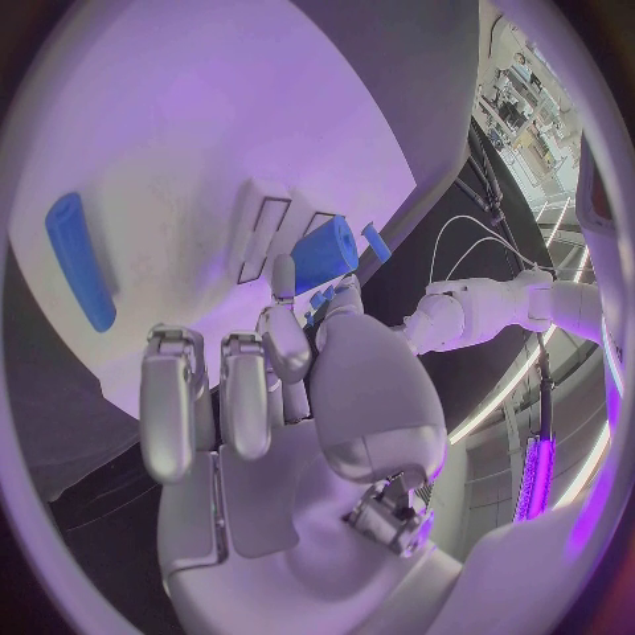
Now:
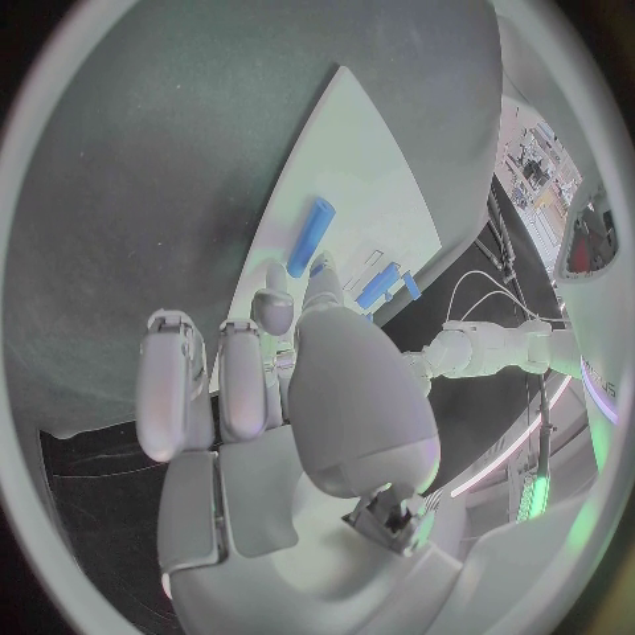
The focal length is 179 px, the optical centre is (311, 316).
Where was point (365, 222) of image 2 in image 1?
[216, 157]
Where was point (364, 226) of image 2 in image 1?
[219, 166]
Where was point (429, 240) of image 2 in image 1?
[394, 176]
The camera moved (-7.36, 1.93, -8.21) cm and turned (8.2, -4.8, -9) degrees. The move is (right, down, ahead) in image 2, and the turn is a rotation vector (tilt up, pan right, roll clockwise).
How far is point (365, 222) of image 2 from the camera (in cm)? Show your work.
Same point in image 1: (216, 157)
Lens distortion: too large to triangulate
Depth by eye ≈ 14.7 cm
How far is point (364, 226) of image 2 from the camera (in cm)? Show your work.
Same point in image 1: (219, 166)
Lens distortion: too large to triangulate
Depth by eye ≈ 15.1 cm
